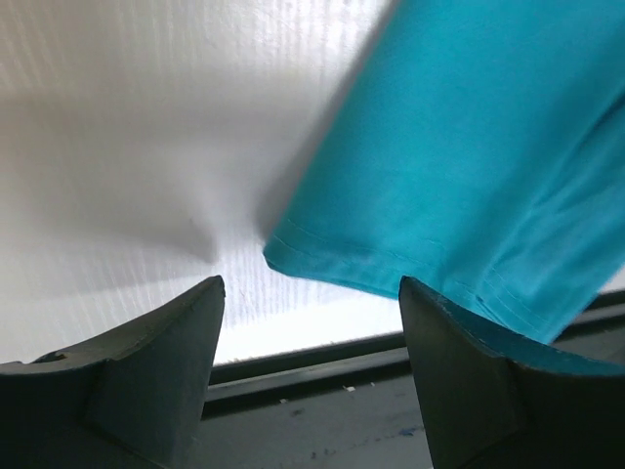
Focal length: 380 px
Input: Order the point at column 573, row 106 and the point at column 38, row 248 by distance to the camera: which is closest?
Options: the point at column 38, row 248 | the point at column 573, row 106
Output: the point at column 38, row 248
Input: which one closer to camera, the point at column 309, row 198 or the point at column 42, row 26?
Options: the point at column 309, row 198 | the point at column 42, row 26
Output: the point at column 42, row 26
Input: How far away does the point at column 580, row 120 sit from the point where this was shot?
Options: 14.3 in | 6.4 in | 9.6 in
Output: 6.4 in
